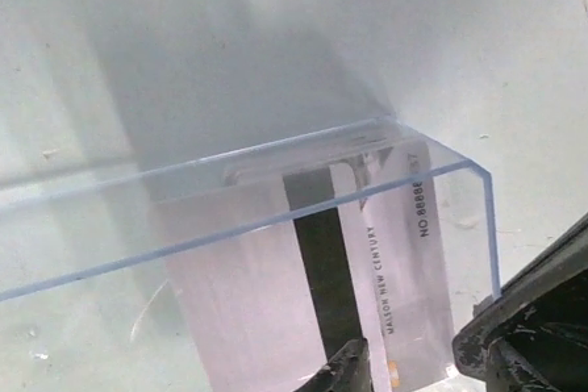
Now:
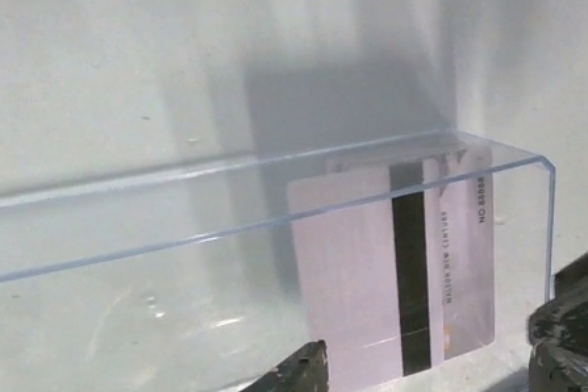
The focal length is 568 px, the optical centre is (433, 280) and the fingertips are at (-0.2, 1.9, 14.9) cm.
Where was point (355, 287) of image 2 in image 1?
[261, 321]
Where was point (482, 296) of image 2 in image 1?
[436, 323]
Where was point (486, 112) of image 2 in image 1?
[436, 92]
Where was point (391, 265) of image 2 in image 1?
[305, 294]
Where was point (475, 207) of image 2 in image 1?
[414, 217]
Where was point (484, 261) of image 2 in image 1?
[434, 282]
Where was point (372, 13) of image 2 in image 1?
out of view
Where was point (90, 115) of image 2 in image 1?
out of view
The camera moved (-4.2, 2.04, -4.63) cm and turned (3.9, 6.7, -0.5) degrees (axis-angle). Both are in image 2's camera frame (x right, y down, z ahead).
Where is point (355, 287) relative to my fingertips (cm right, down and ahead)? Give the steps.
Match in image 1: (261, 321)
Lens distortion: small
Without the rotation = (261, 321) rotated by (-3.9, -6.7, 0.5) degrees = (183, 361)
Disparity in x = 183 − 355 = -172 px
Pixels from centre = 183 − 433 = -250 px
Depth = (focal length × move right − pixels from centre × move ahead) / disparity = (568 × (-4.2) − (-250) × (-4.63)) / (-172) = (-2385.6 − 1157.5) / (-172) = -3543.1 / (-172) = 20.6 cm
Right of the camera = (x − centre x) × depth / focal length = (355 − 433) × 20.6 / 568 = -2.8 cm
Down from the camera = (y − centre y) × depth / focal length = (287 − 280) × 20.6 / 568 = 0.3 cm
Offset = (right, down, depth) − fingertips = (-2.8, 0.3, 20.6) − (-0.2, 1.9, 14.9) = (-2.6, -1.6, 5.7) cm
Would closing now pinch that exact spot? no
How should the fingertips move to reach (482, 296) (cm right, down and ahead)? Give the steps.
Match in image 1: (436, 323)
Lens distortion: small
Without the rotation = (436, 323) rotated by (-3.9, -6.7, 0.5) degrees = (369, 362)
Disparity in x = 369 − 482 = -113 px
Pixels from centre = 369 − 433 = -64 px
Depth = (focal length × move right − pixels from centre × move ahead) / disparity = (568 × (-4.2) − (-64) × (-4.63)) / (-113) = (-2385.6 − 296.32) / (-113) = -2681.92 / (-113) = 23.7 cm
Right of the camera = (x − centre x) × depth / focal length = (482 − 433) × 23.7 / 568 = 2.0 cm
Down from the camera = (y − centre y) × depth / focal length = (296 − 280) × 23.7 / 568 = 0.7 cm
Offset = (right, down, depth) − fingertips = (2.0, 0.7, 23.7) − (-0.2, 1.9, 14.9) = (2.2, -1.2, 8.8) cm
Would closing now pinch that exact spot? no
